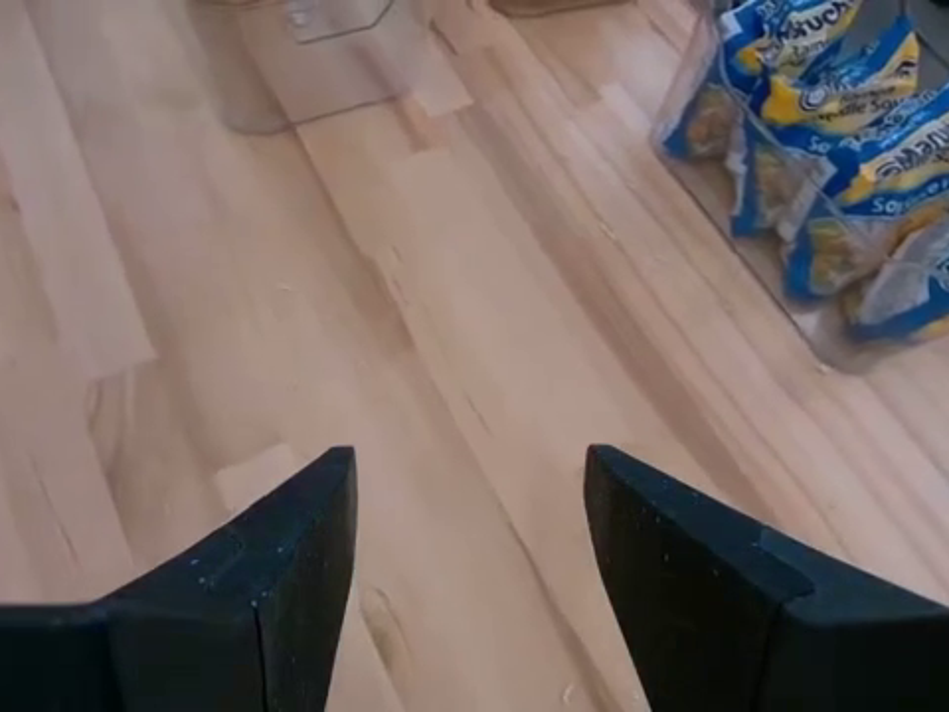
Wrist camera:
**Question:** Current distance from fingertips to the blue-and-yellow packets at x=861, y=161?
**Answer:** approximately 37.5 centimeters

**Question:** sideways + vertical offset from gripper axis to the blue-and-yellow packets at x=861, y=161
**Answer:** right: 24.2 centimeters, up: 3.5 centimeters

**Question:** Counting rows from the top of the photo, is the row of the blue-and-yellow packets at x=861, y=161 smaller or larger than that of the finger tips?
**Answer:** smaller

